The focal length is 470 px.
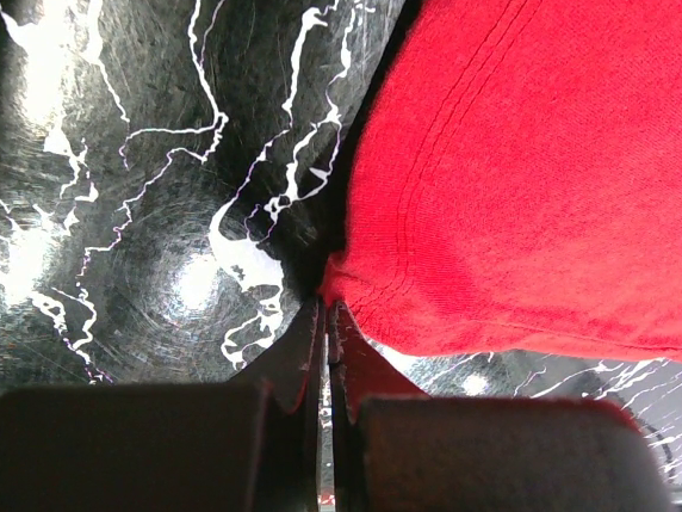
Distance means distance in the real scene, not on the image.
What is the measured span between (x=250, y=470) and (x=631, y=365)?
257mm

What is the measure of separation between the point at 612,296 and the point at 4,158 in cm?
20.3

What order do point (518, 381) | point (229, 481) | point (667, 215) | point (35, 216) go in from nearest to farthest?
point (229, 481) → point (35, 216) → point (667, 215) → point (518, 381)

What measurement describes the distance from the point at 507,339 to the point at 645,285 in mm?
59

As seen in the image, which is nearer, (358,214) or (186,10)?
(186,10)

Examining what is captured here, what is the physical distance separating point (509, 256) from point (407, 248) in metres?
0.04

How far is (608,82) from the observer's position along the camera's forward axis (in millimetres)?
118

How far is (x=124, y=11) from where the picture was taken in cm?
8.4

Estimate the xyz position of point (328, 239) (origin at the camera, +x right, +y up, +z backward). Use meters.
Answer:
(-0.004, 0.005, -0.134)

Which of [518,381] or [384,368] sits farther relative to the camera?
[518,381]

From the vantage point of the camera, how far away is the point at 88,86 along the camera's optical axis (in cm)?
9.2

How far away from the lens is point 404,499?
0.03 metres

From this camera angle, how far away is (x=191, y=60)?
0.09 metres

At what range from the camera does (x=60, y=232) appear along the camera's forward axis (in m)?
0.11

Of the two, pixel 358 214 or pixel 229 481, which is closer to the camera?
pixel 229 481

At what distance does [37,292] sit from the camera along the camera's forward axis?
12.3 centimetres

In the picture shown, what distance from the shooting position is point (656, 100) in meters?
0.12

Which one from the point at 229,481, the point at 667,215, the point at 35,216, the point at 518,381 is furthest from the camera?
the point at 518,381

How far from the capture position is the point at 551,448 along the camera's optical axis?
3.2 cm

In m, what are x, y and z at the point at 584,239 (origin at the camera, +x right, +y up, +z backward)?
(0.082, 0.006, -0.156)

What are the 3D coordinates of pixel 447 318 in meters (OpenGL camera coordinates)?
(0.038, -0.022, -0.166)

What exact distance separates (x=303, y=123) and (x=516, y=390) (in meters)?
0.18

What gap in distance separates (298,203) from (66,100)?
0.187 ft
